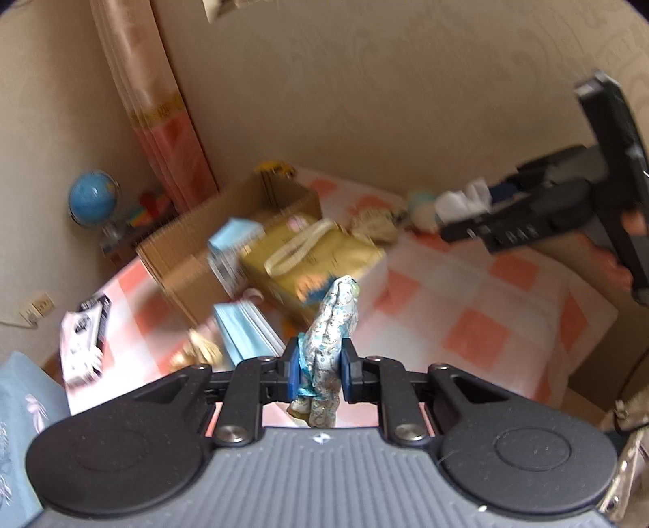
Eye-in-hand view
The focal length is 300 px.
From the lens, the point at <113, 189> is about 35 in away.
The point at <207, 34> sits 19 in from the camera.
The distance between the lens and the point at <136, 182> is 42 in.
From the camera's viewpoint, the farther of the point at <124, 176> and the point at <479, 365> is the point at <124, 176>.
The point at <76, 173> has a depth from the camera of 34 in.
